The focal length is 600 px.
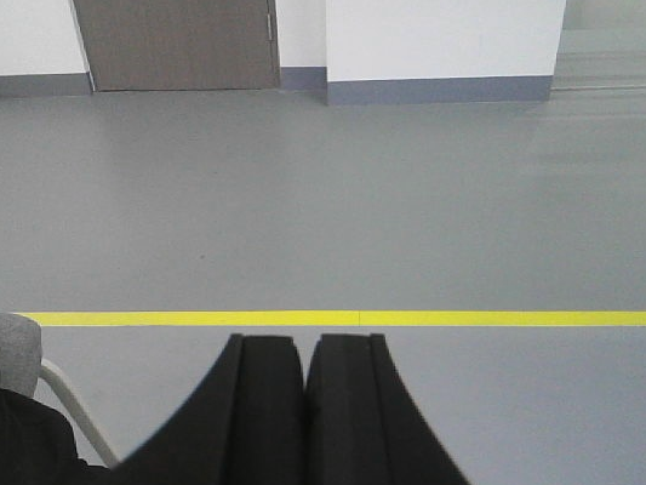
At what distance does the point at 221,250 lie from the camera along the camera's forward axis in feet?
5.733

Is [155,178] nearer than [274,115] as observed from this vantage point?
Yes

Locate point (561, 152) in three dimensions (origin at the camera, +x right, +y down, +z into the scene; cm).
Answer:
(85.8, -32.6, 218.0)

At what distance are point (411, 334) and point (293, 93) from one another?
66.23 inches

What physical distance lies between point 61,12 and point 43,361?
230.6 cm

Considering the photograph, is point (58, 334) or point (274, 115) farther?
point (274, 115)

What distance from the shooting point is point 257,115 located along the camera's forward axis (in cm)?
259.4

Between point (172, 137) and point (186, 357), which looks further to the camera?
point (172, 137)

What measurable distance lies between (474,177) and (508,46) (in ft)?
2.558

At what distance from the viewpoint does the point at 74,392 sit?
94.3 cm

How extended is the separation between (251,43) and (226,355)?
9.286 feet

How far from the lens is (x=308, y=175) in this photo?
2110 mm

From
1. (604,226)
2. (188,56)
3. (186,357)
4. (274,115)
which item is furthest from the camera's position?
(188,56)

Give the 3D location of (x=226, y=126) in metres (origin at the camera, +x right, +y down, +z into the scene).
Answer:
(-0.408, -0.487, 2.505)

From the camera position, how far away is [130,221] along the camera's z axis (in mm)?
1900

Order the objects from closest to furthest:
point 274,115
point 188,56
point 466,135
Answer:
point 466,135, point 274,115, point 188,56

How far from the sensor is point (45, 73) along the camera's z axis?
9.394 feet

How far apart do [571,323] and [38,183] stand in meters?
1.799

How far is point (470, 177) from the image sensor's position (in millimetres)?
2055

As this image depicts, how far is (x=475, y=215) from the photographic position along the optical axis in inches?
72.82

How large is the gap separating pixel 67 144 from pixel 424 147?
143.1cm

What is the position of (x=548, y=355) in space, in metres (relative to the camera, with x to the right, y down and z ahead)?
(0.498, 0.250, 1.353)

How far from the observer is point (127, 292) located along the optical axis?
5.234 ft
